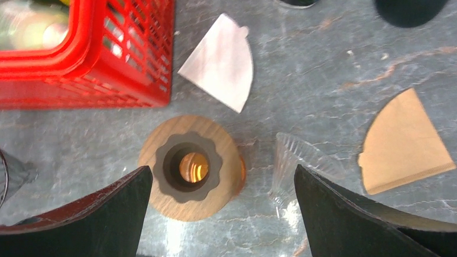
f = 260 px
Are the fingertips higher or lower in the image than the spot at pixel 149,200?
higher
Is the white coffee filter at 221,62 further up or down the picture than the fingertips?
up
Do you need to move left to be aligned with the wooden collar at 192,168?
yes
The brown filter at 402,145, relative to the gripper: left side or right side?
right
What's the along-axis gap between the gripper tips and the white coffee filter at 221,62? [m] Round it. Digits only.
0.26
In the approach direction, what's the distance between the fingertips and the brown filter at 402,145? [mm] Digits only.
129
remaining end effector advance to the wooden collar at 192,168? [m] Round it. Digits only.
0.06
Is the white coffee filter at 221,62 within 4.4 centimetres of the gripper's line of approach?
no
